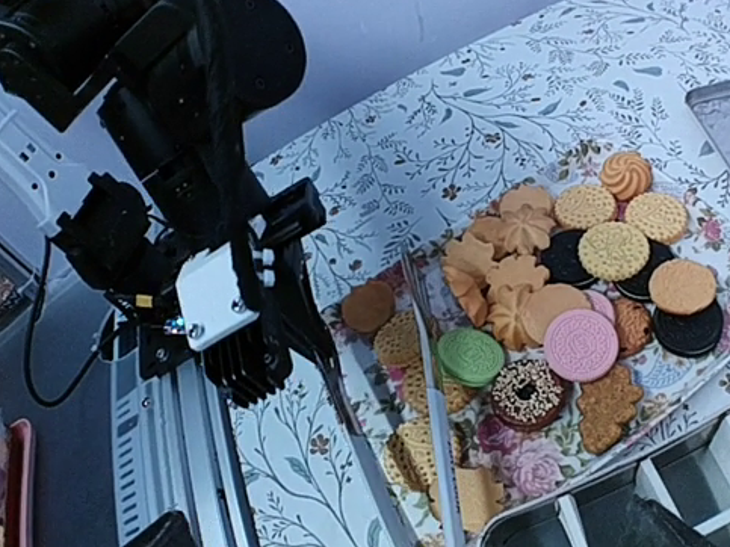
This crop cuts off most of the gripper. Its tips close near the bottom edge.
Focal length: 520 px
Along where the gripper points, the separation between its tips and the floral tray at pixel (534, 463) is 14.4cm.
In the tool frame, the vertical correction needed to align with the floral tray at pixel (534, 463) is 12.7cm down.
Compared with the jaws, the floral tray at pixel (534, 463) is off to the right.
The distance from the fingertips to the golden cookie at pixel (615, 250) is 27.2cm.
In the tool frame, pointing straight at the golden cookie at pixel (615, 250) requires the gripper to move down.
